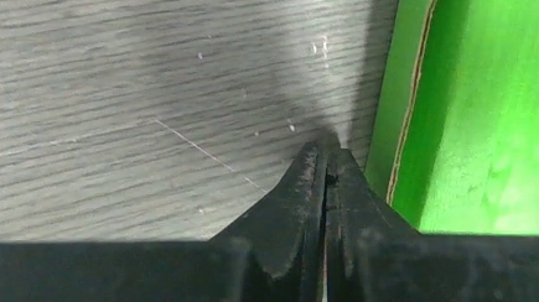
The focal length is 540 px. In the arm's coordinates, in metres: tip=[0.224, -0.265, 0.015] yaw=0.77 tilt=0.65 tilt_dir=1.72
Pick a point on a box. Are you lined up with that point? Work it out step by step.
Box: at (538, 30)
Where the gripper would land if lowered vertically: (320, 156)
Gap right in the image ≈ 0.043 m
Gap up in the image ≈ 0.039 m
Image right, in the arm's axes = (cos(yaw), sin(yaw)) = (cos(0.77), sin(0.77)) = (0.718, 0.696)
Image up, in the arm's axes = (-sin(yaw), cos(yaw)) = (-0.696, 0.718)
Move = gap right · image right + gap up · image up = 0.043 · (0.718, 0.696) + 0.039 · (-0.696, 0.718) = (0.004, 0.058) m
Target = tip + move = (0.224, -0.265) + (0.004, 0.058) = (0.228, -0.207) m
Distance to move = √(0.004² + 0.058²) = 0.058 m
Lined up (within 0.02 m)? 0.058 ≥ 0.02, so no
